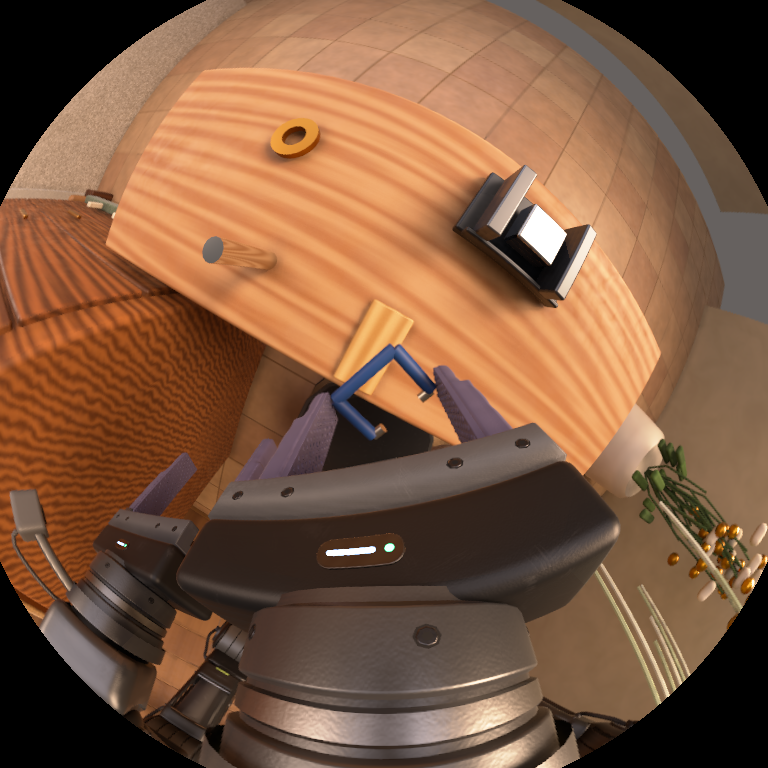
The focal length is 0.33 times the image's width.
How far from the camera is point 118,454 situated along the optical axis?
1.046 ft

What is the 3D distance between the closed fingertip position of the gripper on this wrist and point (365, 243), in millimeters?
215

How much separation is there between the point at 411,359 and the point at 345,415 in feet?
0.202

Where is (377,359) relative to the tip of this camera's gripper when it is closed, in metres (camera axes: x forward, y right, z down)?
(-0.018, -0.004, -0.024)

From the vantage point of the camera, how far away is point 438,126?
0.222 m

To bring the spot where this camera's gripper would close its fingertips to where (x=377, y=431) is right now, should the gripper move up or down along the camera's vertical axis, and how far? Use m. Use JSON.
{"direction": "down", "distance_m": 0.028}

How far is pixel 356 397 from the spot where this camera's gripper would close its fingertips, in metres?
0.785

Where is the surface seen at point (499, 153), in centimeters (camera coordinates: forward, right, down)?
(23.4, 16.7, -33.4)

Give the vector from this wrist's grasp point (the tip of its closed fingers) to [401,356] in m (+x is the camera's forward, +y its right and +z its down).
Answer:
(-0.019, 0.012, -0.026)

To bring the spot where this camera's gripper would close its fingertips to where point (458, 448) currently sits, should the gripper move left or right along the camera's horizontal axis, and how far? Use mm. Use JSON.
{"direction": "right", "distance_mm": 22}

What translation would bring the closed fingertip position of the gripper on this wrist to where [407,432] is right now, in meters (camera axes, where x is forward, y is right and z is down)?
(0.833, 0.096, 0.189)

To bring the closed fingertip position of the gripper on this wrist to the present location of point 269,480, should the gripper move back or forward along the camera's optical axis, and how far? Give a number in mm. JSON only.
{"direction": "back", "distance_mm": 109}

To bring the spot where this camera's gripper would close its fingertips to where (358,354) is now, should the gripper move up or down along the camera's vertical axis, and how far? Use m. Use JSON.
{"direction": "up", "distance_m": 0.047}

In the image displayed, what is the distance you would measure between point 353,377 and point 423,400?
52 millimetres

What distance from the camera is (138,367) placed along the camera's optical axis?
12.91 inches

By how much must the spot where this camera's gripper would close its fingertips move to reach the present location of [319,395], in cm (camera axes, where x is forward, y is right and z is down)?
(-0.6, -4.6, 0.0)

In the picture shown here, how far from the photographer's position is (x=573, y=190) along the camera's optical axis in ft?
2.711

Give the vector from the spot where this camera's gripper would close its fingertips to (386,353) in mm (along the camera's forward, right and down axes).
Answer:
(-20, 2, -28)

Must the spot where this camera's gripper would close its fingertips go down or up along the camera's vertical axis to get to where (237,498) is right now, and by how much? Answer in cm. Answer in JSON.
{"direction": "down", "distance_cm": 3.0}

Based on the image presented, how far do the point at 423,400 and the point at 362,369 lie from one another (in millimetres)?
48
